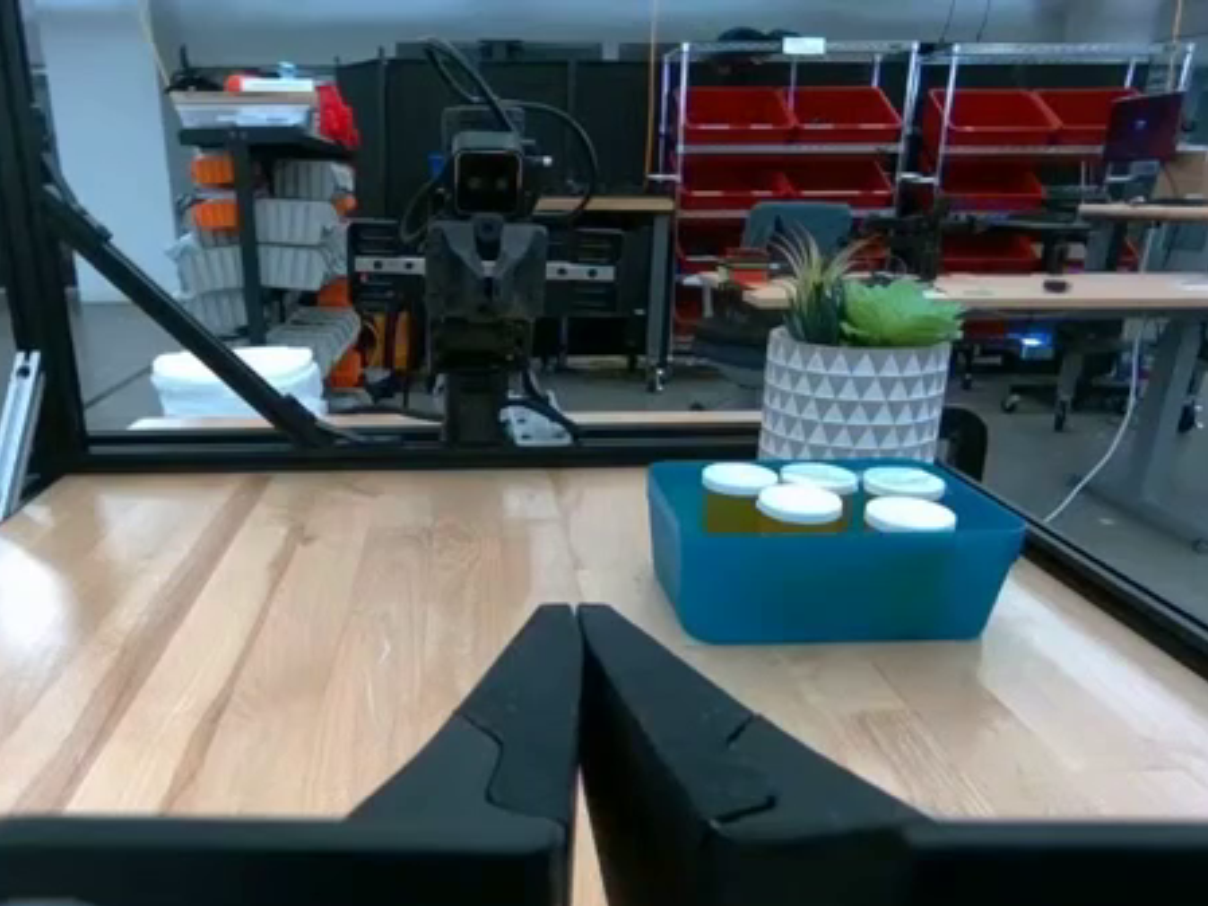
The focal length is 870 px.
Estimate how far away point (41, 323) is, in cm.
70.8
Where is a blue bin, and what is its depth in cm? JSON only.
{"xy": [862, 587], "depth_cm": 45.3}
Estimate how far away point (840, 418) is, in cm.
62.3
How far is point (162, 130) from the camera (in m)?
4.293
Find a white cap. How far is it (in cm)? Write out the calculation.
Location: (789, 501)
Opposite edges: (757, 504), (840, 504)
Span in the image = 840 − 757 = 83 px
Actual span ≈ 4.5 cm
Depth = focal length × actual span / span in the image = 870 × 4.5 / 83 = 47.2 cm
